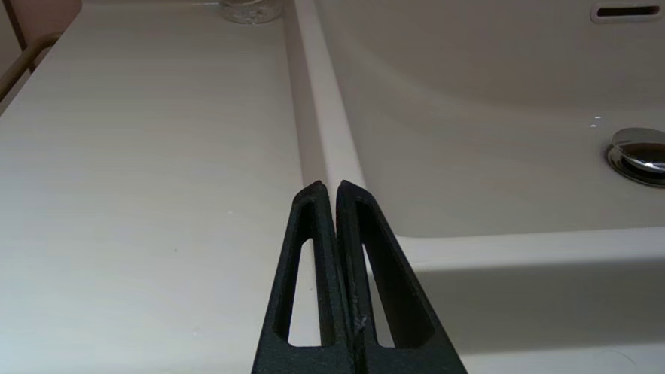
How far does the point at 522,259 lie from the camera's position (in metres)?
0.164

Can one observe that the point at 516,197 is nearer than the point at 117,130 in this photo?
No

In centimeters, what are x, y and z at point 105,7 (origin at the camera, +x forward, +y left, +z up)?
(52.8, 25.3, 19.8)

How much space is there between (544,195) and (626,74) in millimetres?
189

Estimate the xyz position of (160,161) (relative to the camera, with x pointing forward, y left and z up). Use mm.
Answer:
(319, 116, 17)

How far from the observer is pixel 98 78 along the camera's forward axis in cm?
40.4

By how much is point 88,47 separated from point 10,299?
302 millimetres

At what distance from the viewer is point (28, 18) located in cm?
54.9

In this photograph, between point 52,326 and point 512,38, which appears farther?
point 512,38

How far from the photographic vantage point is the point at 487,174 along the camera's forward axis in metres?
0.409

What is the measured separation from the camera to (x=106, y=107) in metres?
0.368

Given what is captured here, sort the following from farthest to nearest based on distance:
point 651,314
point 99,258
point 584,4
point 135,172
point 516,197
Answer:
point 584,4 → point 516,197 → point 135,172 → point 99,258 → point 651,314

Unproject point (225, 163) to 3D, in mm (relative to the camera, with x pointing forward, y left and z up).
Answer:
(322, 72, 15)

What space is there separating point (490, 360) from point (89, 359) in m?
0.172

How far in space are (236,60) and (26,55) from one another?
245 millimetres

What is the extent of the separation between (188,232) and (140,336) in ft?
0.234

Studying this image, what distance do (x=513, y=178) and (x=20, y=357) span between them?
0.364 meters

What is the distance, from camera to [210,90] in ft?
1.297

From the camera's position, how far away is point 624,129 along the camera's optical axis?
48.9 cm

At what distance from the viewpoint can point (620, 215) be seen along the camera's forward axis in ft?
1.266

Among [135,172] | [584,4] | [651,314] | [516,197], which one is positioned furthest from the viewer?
[584,4]

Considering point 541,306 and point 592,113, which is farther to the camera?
point 592,113

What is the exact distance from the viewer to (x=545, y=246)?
0.168 m
